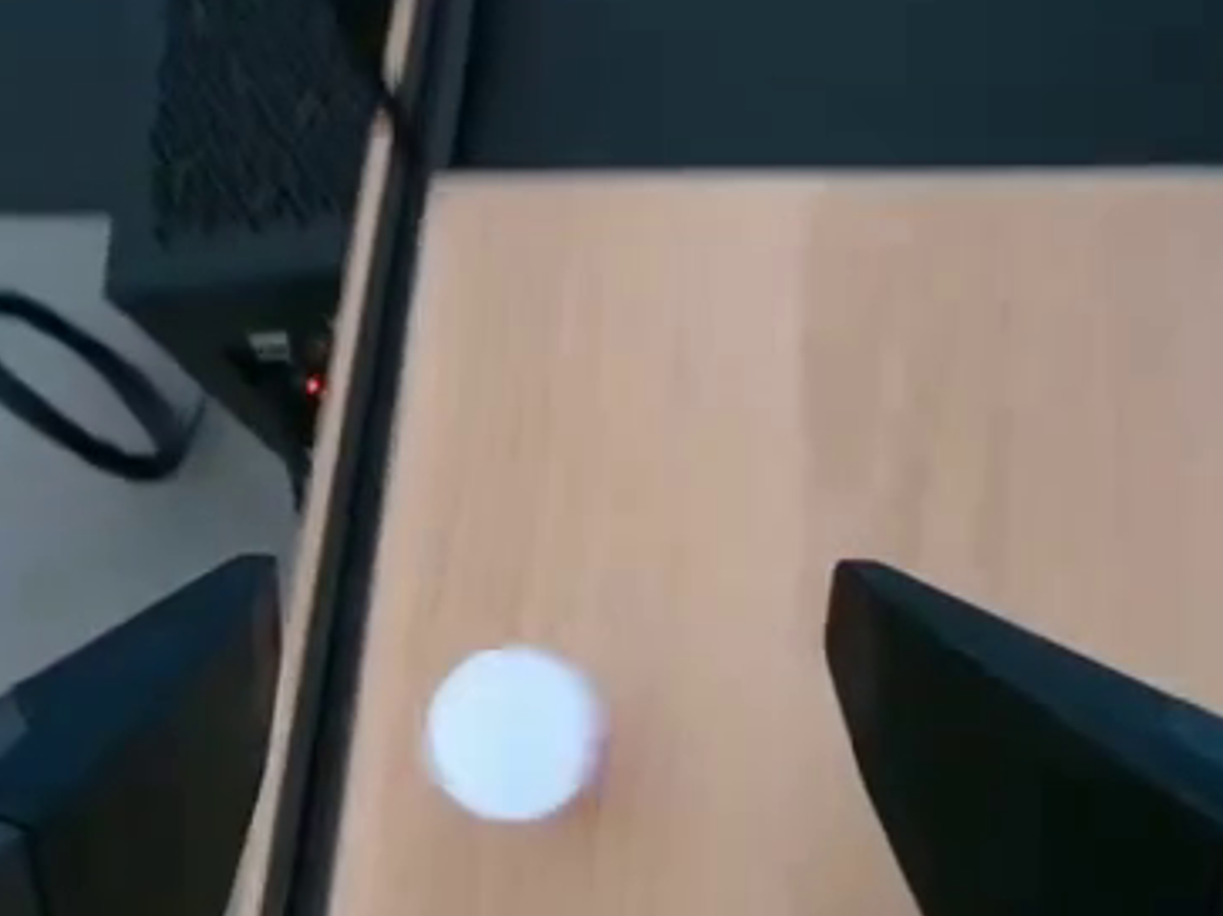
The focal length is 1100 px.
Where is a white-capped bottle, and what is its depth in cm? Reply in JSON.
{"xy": [513, 732], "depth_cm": 17.2}
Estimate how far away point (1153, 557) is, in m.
0.22
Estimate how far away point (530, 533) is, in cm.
24.5
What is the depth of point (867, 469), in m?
0.23
